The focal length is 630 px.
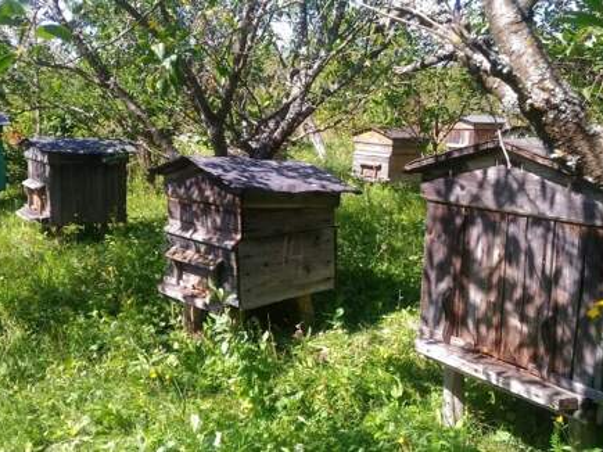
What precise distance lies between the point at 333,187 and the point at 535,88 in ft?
13.9

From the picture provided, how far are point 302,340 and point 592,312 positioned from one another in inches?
117

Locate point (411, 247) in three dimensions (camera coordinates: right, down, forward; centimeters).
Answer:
(127, 25, 738)

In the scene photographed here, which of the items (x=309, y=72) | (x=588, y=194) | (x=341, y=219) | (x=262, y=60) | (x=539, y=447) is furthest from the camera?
(x=341, y=219)

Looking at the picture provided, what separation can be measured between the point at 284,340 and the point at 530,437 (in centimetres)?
229

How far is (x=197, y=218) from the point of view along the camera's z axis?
5.45 m

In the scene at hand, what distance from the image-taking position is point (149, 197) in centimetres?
1074

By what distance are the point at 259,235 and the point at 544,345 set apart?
8.14 ft

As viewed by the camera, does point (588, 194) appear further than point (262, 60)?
No

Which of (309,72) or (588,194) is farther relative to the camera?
(309,72)

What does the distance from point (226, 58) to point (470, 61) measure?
14.2 feet

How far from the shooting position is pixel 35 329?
5548mm

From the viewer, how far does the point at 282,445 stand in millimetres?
3446

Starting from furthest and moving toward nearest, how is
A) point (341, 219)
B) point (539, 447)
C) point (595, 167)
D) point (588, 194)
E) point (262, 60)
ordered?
point (341, 219)
point (262, 60)
point (539, 447)
point (588, 194)
point (595, 167)

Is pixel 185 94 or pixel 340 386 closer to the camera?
pixel 340 386

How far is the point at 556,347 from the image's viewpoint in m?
3.35

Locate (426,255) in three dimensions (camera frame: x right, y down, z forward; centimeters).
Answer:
(80, 19, 408)

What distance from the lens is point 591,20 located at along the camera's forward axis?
4.63ft

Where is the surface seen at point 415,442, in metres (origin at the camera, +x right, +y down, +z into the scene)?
(0.63, 1.21, 3.54)

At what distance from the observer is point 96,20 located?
569cm

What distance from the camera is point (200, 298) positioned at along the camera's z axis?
5365 mm

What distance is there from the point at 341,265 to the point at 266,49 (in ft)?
7.94

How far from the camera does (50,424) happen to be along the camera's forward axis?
4.08 metres
